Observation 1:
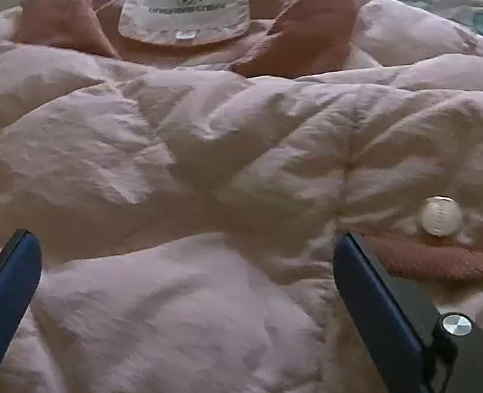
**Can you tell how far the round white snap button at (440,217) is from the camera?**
121mm

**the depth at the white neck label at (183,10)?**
263mm

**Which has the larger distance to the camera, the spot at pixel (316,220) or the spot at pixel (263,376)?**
The spot at pixel (316,220)

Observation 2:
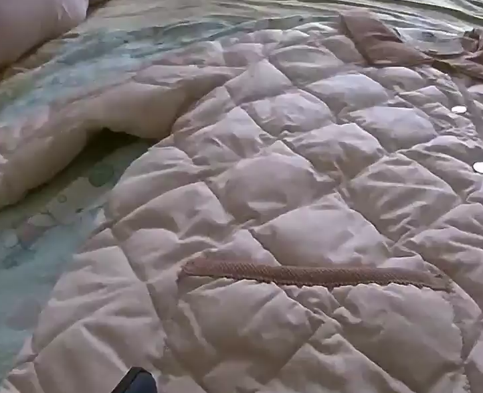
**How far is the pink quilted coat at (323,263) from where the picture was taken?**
213mm

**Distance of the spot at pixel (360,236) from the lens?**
229mm

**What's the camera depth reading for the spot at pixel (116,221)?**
263mm

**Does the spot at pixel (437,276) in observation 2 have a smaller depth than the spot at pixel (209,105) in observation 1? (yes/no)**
No

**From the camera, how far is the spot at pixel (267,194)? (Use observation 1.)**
138mm

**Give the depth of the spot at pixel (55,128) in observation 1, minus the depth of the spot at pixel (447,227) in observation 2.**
-77mm

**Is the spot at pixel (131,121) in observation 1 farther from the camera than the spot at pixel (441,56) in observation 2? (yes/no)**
No

